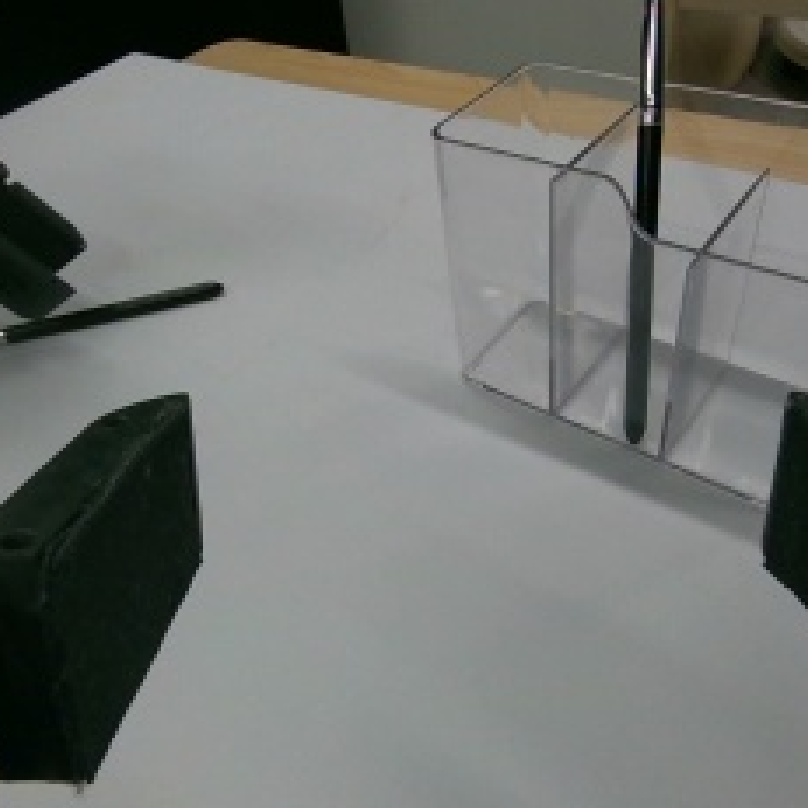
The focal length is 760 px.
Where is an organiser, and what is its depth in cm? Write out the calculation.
Pixel: (795, 187)
Edges: (574, 422), (711, 92)
Size in pixels = √((711 − 574)² + (422 − 92)²) = 357 px
True size ≈ 11.3 cm
Depth = focal length × true size ÷ size in pixels = 760 × 11.3 ÷ 357 = 24.1 cm
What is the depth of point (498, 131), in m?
0.250
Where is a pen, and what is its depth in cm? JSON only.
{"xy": [197, 292], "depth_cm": 35.4}
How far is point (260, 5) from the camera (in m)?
1.483
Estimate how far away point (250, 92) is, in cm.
53.6
